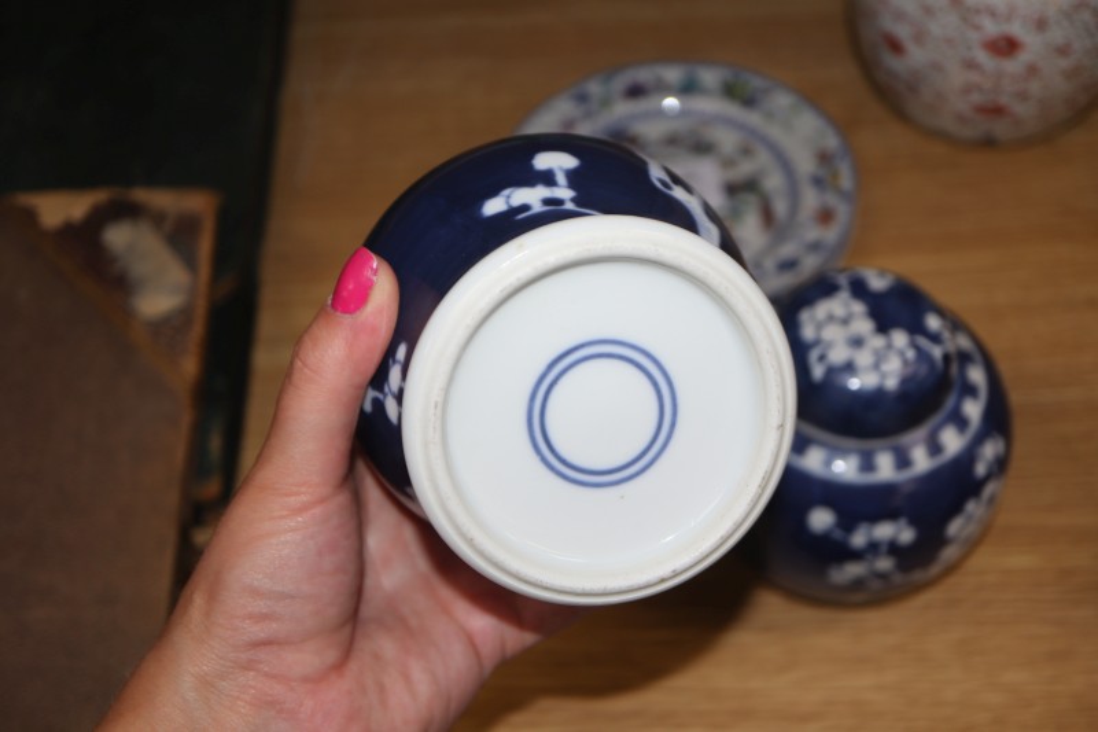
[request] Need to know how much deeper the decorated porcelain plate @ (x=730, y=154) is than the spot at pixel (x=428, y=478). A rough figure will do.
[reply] around 10in
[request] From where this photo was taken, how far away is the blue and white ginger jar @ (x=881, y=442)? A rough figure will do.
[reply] around 27in
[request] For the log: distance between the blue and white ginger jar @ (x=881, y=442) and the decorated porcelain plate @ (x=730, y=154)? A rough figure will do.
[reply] around 8in
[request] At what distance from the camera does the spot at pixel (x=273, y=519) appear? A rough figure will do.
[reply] around 25in
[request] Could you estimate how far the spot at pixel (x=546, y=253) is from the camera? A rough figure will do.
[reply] around 22in
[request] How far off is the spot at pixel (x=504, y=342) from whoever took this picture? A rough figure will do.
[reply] around 23in
